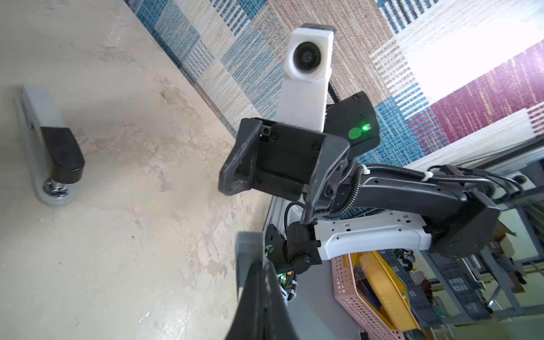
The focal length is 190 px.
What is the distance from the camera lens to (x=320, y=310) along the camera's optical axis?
0.543 metres

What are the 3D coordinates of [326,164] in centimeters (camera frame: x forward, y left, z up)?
(13.3, -4.6, 0.0)

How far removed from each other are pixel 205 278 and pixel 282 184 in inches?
10.20

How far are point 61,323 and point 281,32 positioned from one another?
2.174ft

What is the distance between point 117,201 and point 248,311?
0.316m

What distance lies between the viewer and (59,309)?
204 mm

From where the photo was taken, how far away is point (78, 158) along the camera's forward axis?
224mm

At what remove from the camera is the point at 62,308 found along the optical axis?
206mm

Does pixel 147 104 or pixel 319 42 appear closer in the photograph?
pixel 319 42

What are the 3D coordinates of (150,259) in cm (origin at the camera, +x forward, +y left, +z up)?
(29.1, 16.8, -13.7)

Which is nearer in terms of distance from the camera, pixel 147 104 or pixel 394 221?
pixel 394 221

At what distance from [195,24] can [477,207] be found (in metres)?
0.760

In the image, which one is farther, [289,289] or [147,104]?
[289,289]

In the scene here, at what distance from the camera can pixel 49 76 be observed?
0.305 metres

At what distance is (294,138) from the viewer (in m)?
0.177

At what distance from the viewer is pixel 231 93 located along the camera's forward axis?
2.121 feet

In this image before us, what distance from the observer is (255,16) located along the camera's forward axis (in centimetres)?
53.4

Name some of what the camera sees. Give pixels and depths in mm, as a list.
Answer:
- grey stapler [47, 141]: 215 mm
